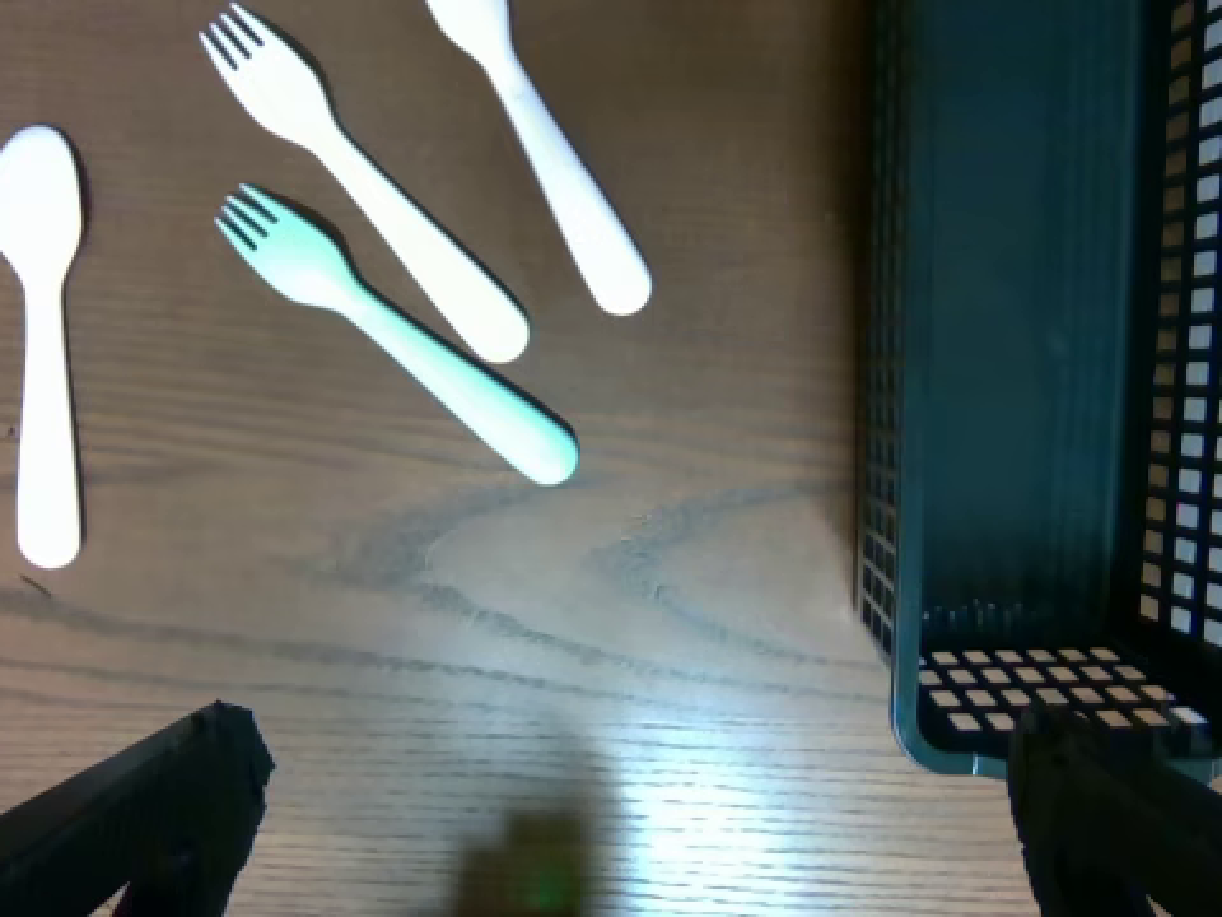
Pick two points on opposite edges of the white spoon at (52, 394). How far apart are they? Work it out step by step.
Actual size ≈ 15.8 cm
Opposite edges: (24, 129), (70, 562)
Size in pixels = √((70 − 24)² + (562 − 129)²) = 435 px
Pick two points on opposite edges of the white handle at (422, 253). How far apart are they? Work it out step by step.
Actual size ≈ 10.5 cm
Opposite edges: (313, 144), (520, 351)
Size in pixels = √((520 − 313)² + (351 − 144)²) = 293 px
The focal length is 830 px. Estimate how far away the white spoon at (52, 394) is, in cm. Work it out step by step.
Depth = focal length × actual size ÷ size in pixels = 830 × 15.8 ÷ 435 = 30.1 cm
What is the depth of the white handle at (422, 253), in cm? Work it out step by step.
Depth = focal length × actual size ÷ size in pixels = 830 × 10.5 ÷ 293 = 29.7 cm
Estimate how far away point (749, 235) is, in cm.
30.7
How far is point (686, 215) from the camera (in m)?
0.30
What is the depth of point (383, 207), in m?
0.30
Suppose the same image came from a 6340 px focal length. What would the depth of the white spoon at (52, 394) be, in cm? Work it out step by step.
Depth = focal length × actual size ÷ size in pixels = 6340 × 15.8 ÷ 435 = 230.3 cm
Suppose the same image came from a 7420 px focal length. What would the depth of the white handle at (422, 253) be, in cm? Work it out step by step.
Depth = focal length × actual size ÷ size in pixels = 7420 × 10.5 ÷ 293 = 265.9 cm
